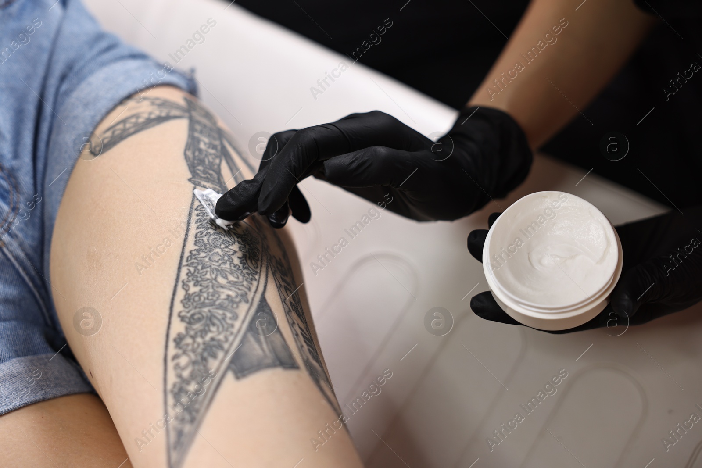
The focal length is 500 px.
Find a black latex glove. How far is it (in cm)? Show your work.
Position in the image: (389, 166)
Edges: (221, 197), (530, 155)
Size in pixels = √((530 − 221)² + (197 − 155)²) = 312 px
Real size ≈ 18.8 cm
Depth = focal length × real size / size in pixels = 500 × 18.8 / 312 = 30.1 cm
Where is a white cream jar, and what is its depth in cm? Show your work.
Position in the image: (552, 261)
Edges: (521, 198), (584, 321)
Size in pixels = √((584 − 521)² + (321 − 198)²) = 138 px
Real size ≈ 6.8 cm
Depth = focal length × real size / size in pixels = 500 × 6.8 / 138 = 24.6 cm
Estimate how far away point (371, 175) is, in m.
0.279
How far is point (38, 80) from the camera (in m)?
0.362
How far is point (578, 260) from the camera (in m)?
0.244
